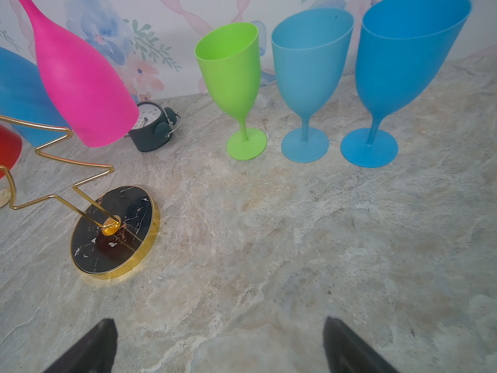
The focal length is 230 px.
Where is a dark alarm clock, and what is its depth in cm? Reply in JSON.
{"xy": [155, 127], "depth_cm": 44.2}
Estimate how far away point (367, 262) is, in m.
0.27
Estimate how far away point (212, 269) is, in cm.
31.3
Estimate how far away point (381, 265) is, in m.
0.26
